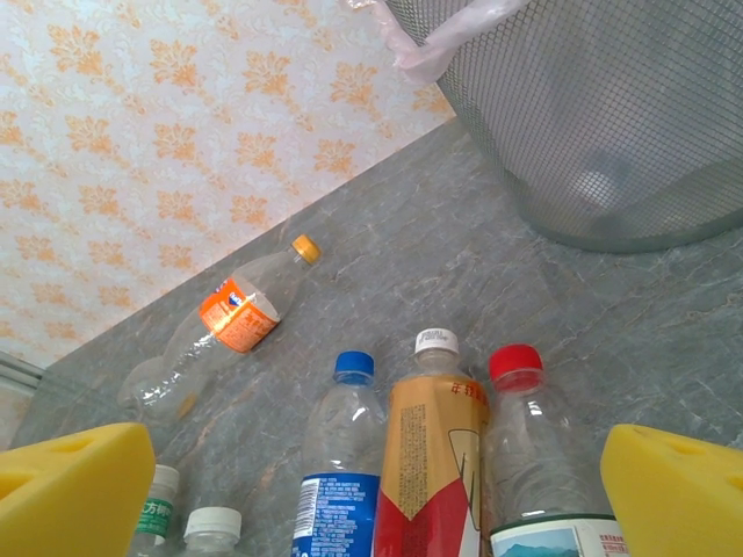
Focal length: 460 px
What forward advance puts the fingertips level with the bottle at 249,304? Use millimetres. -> 321 mm forward.
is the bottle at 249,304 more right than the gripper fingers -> no
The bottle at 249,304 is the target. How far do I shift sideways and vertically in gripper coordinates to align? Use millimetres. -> 126 mm left and 150 mm down.
